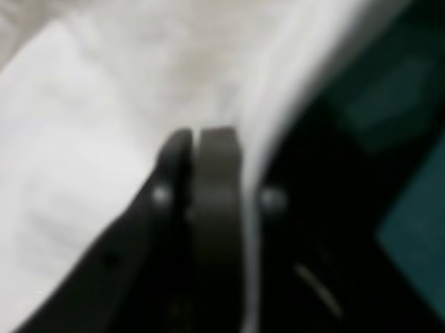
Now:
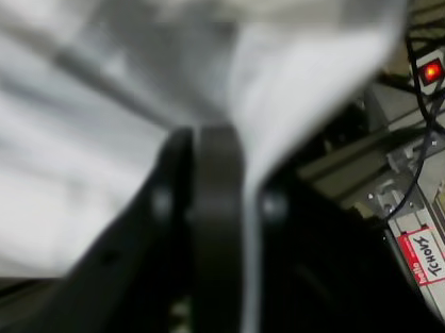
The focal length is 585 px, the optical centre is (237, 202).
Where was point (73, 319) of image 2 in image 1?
on the gripper
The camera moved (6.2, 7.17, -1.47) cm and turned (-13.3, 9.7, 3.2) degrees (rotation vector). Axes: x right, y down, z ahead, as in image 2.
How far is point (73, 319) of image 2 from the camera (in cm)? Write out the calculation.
Match in image 1: it moves with the camera, so can't triangulate
Estimated depth ≈ 7.2 cm
